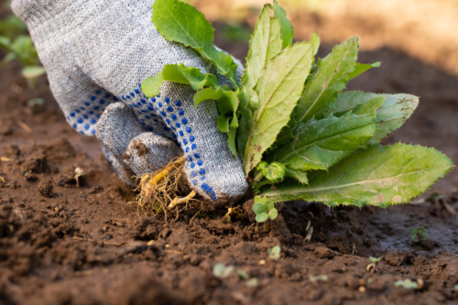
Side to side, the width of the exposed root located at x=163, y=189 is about 2.9 centimetres.
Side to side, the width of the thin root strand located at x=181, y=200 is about 0.3 centimetres.
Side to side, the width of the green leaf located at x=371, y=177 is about 2.9 centimetres.
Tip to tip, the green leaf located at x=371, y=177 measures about 9.8 centimetres.
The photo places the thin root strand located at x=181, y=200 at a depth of 31.2 centimetres.
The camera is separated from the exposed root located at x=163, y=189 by 31.6 centimetres.
